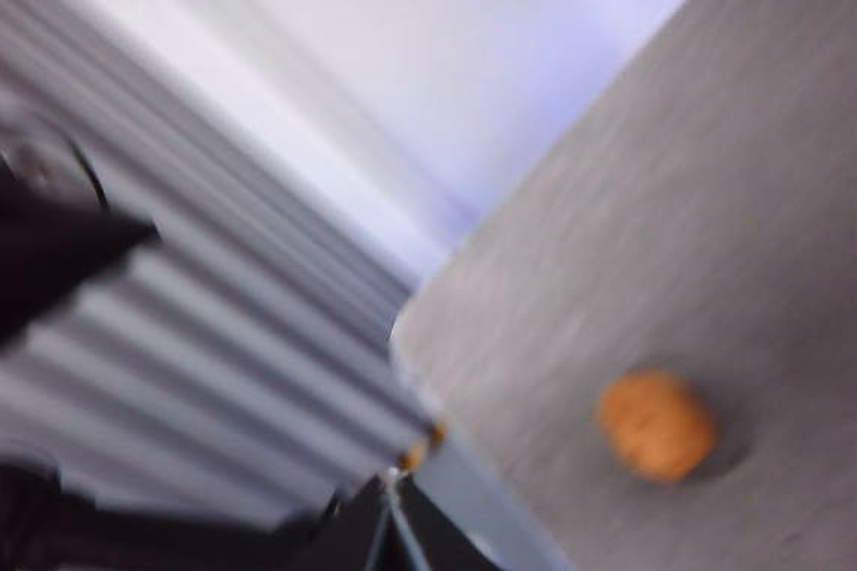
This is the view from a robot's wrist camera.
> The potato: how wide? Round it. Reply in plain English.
About 8 cm.
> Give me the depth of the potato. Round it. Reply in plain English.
Close to 45 cm.
